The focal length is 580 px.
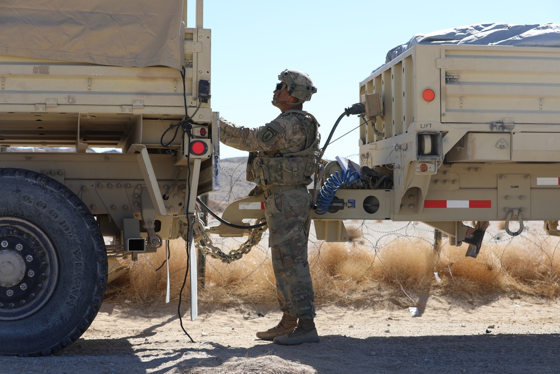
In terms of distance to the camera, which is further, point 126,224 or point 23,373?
point 126,224

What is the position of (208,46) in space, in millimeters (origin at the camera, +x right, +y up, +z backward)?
(-550, 1082, -4465)

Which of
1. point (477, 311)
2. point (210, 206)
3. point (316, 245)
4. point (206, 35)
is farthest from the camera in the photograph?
point (210, 206)

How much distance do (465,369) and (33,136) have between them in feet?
14.6

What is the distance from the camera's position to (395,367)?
443 centimetres

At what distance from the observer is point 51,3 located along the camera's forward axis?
14.1ft

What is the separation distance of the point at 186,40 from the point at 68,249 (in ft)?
5.98

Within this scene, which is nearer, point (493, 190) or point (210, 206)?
point (493, 190)

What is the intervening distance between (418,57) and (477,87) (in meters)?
0.58

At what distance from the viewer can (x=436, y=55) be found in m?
4.98

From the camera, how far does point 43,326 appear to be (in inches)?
170

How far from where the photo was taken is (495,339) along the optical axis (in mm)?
5535

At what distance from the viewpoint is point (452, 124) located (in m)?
4.99

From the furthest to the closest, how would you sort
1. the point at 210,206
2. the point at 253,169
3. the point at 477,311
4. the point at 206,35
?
the point at 210,206
the point at 477,311
the point at 253,169
the point at 206,35

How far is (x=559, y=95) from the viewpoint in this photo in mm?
5082

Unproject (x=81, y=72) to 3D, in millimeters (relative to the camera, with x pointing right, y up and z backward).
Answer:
(-1475, 849, -4309)

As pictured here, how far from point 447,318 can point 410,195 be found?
238cm

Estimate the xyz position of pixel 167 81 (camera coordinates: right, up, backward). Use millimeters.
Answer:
(-859, 805, -4414)

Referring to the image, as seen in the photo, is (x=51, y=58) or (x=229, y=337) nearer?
(x=51, y=58)

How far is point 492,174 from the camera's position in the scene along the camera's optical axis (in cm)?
553

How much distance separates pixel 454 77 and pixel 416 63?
36 cm

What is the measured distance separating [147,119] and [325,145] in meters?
1.71

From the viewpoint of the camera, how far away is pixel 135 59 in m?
4.35
